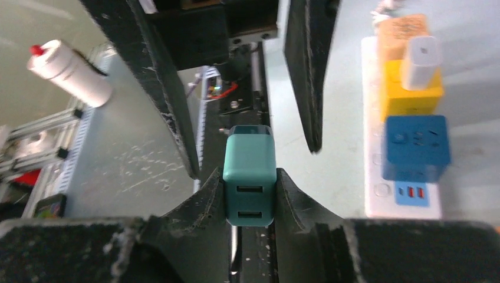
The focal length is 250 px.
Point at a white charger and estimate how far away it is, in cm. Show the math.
Pixel: (422, 60)
Edges: (413, 90), (430, 36)
Apparent size = sqrt((430 - 413)**2 + (90 - 36)**2) = 57 px
True size ~ 5.9 cm
Distance from the camera = focal length * true size / apparent size = 250 * 5.9 / 57 = 25.9 cm
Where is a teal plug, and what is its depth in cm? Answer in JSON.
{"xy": [249, 175], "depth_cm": 11.8}
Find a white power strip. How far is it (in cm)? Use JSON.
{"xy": [382, 207], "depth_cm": 30.3}
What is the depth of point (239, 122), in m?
0.476
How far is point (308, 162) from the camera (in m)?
0.396
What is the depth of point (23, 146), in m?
0.737
